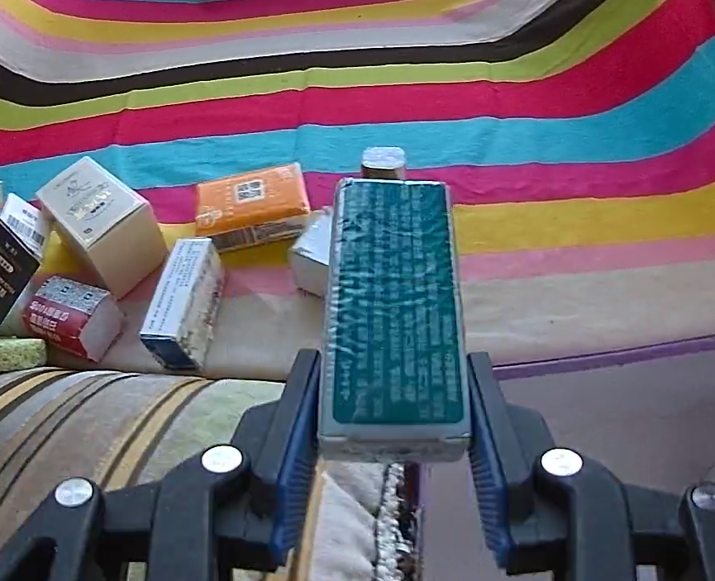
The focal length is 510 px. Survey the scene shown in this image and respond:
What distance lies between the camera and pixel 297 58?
50.0 cm

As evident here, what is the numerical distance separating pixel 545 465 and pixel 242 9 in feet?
2.23

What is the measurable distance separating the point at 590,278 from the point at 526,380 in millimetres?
82

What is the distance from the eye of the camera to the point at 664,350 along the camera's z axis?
0.25m

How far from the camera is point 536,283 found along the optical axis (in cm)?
29.5

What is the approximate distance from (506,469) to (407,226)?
64 mm

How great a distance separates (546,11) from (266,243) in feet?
1.25

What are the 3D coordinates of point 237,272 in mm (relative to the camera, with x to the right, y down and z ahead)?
(-76, -11, 317)

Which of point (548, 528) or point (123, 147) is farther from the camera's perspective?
point (123, 147)

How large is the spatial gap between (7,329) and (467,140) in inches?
14.31

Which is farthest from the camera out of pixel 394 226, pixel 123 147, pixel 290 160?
pixel 123 147

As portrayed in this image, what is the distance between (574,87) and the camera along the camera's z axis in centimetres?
41.6

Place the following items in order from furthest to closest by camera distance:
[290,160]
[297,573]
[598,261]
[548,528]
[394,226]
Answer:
[290,160] → [598,261] → [297,573] → [394,226] → [548,528]

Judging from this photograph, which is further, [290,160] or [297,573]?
[290,160]

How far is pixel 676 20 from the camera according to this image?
13.19 inches

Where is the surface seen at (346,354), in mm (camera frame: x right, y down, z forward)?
(-2, 14, 107)

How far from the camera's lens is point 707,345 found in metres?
0.25

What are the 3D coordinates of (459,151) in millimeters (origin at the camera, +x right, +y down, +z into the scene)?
(79, -106, 376)

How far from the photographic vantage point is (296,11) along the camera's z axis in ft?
1.92

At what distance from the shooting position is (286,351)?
0.920 feet

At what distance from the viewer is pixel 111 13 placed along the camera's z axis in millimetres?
574

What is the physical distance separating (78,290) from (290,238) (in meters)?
0.14

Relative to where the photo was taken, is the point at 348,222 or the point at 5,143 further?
the point at 5,143
